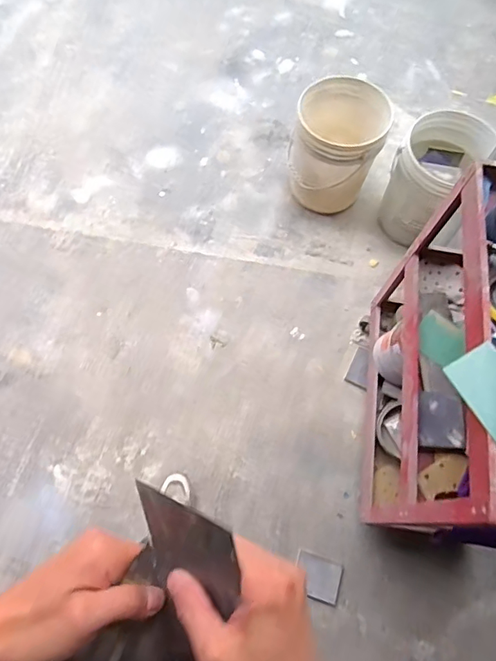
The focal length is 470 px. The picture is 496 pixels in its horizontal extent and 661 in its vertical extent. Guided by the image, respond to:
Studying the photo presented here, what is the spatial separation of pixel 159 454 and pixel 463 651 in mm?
937

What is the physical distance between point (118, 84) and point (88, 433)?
139.7 centimetres

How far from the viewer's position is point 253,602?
285mm

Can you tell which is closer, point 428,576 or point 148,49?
point 428,576

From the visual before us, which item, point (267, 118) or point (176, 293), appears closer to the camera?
point (176, 293)

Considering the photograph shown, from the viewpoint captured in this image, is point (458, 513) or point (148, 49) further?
point (148, 49)

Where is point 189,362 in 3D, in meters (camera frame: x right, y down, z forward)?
(-0.185, 0.101, 1.493)

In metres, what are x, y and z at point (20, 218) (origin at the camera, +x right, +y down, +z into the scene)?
(-0.813, -0.401, 1.679)

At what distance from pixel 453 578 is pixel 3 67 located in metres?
2.418

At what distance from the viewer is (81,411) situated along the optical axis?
1413mm

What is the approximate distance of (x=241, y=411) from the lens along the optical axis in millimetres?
1438

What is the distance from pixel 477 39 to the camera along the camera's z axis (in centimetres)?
201.0

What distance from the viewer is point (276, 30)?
199.4 centimetres

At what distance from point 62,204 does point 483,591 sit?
177.5 centimetres

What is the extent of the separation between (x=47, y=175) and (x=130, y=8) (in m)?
0.901

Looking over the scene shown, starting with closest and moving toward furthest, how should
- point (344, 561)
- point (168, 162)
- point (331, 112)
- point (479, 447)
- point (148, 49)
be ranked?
point (479, 447) → point (344, 561) → point (331, 112) → point (168, 162) → point (148, 49)

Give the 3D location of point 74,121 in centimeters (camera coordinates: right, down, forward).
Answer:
(-67.7, -81.6, 182.7)

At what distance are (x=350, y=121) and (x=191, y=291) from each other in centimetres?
75.3

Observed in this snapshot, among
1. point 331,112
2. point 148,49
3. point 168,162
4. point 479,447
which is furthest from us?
point 148,49

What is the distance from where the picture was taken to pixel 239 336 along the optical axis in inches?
59.83

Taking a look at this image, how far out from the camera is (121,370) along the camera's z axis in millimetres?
1467

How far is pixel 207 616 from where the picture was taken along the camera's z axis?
11.54 inches

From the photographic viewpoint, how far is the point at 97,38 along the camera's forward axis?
1.967 meters
